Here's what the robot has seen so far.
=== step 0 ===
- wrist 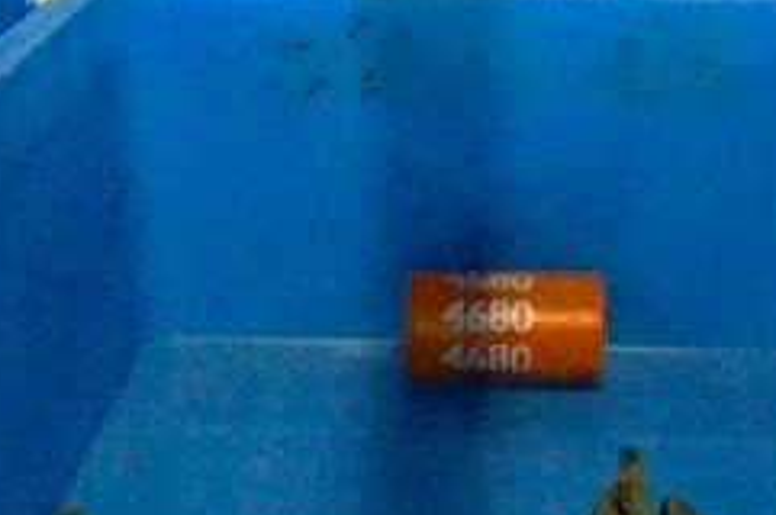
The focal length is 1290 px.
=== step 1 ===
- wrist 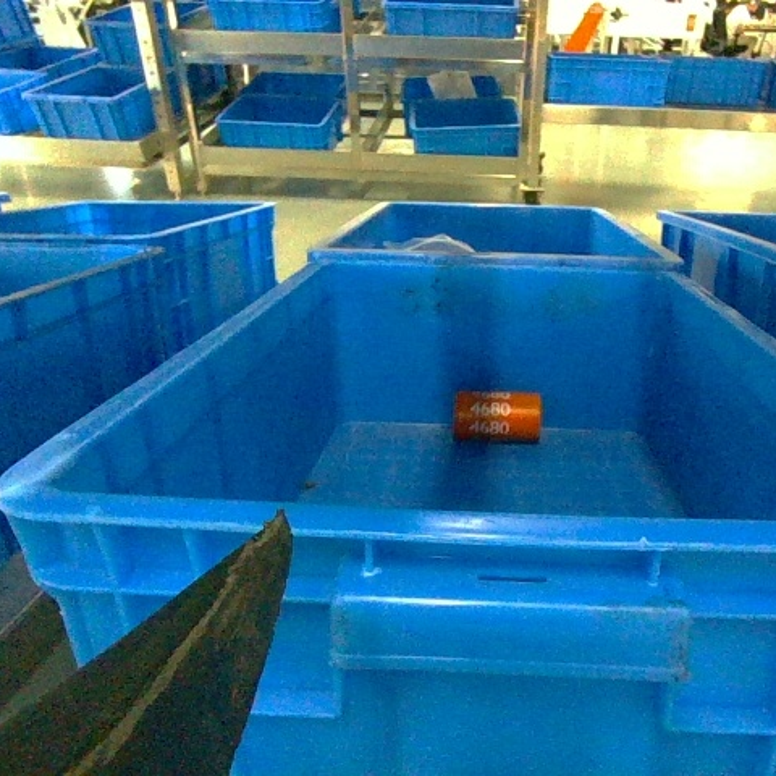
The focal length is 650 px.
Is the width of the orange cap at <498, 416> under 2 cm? No.
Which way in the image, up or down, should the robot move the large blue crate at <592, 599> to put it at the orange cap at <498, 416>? Up.
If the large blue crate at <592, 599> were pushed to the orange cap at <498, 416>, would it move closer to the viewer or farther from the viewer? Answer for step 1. Farther.
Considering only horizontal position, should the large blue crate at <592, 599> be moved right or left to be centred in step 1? Left.
